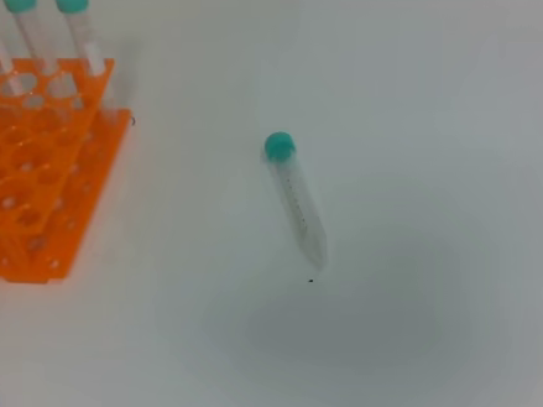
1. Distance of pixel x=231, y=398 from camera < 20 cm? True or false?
False.
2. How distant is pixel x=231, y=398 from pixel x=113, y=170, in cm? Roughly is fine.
22
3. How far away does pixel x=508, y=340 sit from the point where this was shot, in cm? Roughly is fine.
44
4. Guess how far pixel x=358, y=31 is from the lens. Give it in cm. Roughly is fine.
66
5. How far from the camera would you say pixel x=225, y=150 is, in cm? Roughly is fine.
57
